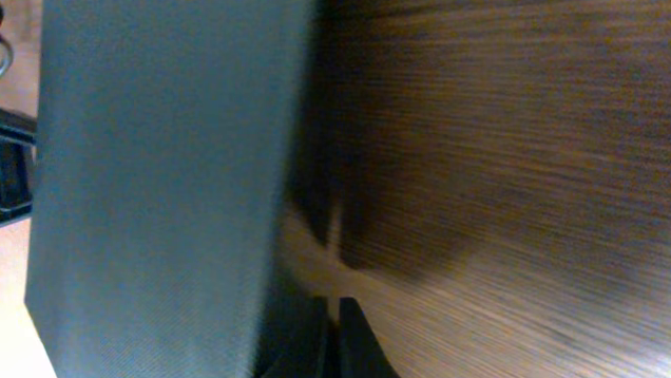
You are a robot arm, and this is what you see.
Tell me the distance from the viewpoint to the spot at pixel (515, 201). In millimetres, please. A rough figure will do. Return JSON.
=> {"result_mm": 69}
The spot at pixel (101, 235) is how far from the camera in millimetres? A rough figure will do. Return JSON.
=> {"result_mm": 131}
Work out which of the spot at pixel (48, 162) and the spot at pixel (389, 230) is closer to the camera. Return JSON.
=> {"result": "spot at pixel (389, 230)"}
Judge whether the spot at pixel (59, 32) lies more than 340 mm away from the camera. Return JSON.
=> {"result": false}
Depth to the spot at pixel (64, 282), please. In millimetres, please. A rough figure will do. Return JSON.
=> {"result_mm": 154}
